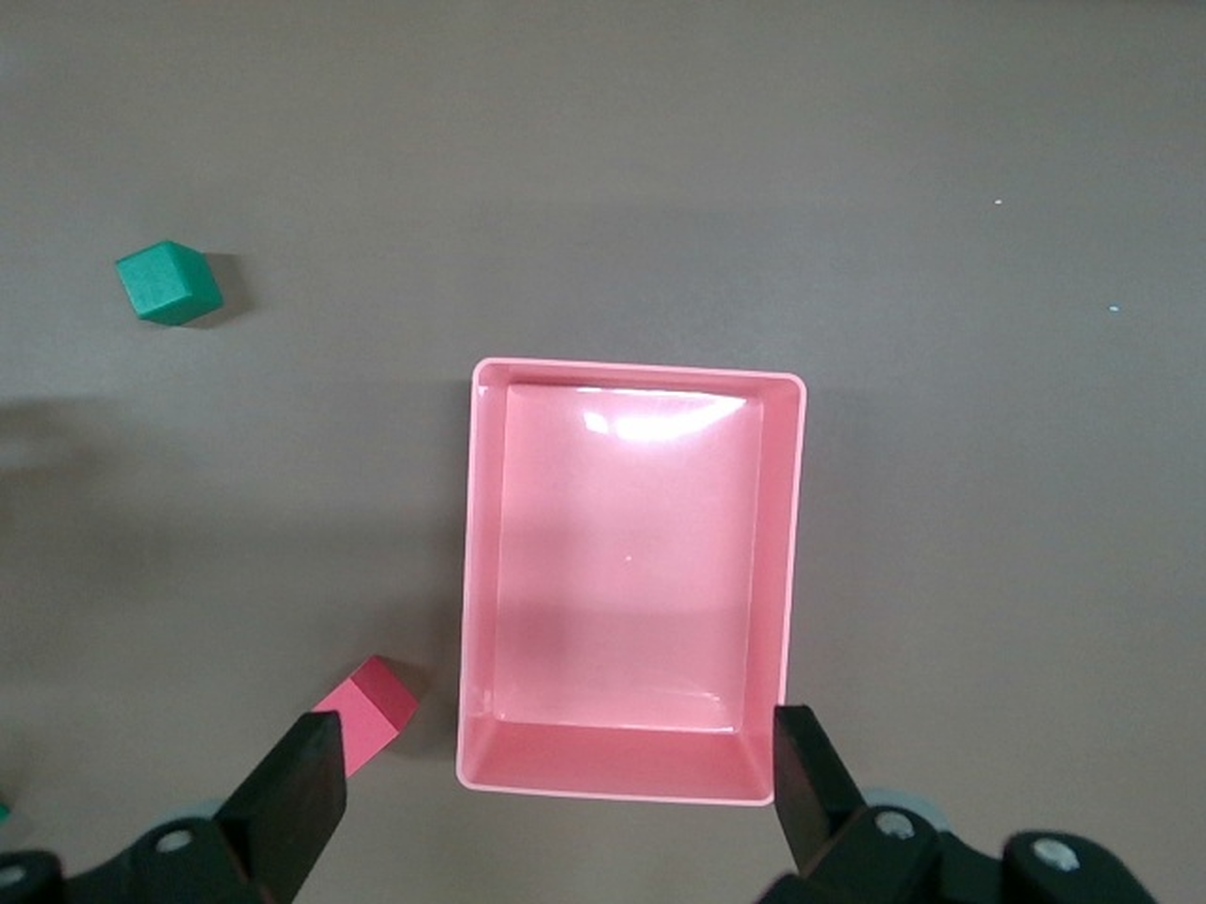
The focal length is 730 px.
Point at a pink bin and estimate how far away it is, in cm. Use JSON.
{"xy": [630, 573], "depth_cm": 62.5}
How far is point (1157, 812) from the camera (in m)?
0.628
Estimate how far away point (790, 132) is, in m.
0.602
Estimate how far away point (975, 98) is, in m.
0.597
